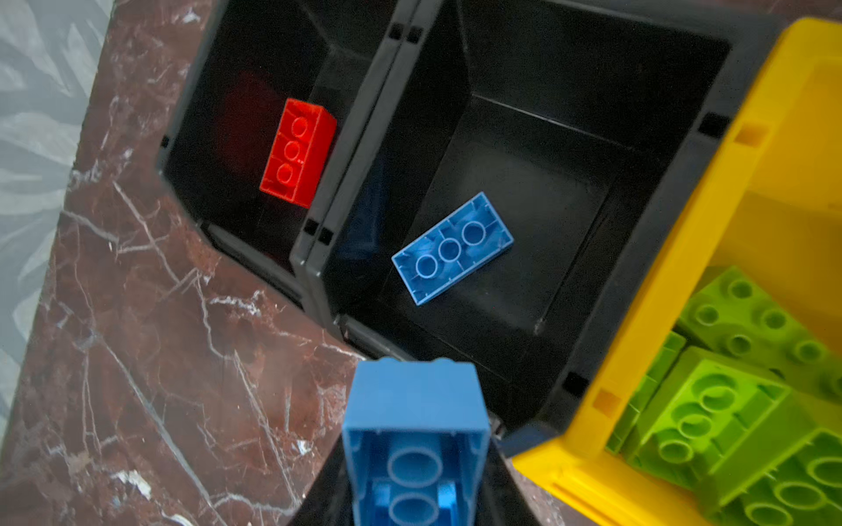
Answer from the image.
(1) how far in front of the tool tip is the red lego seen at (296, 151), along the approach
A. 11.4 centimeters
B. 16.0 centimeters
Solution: B.
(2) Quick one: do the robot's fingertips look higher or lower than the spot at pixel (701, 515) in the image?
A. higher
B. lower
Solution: A.
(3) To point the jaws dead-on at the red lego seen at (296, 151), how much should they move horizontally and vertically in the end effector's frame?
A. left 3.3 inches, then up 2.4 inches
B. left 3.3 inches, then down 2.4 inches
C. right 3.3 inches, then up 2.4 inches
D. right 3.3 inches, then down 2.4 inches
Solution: A.
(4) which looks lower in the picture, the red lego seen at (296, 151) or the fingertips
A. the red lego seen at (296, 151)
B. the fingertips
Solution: B.
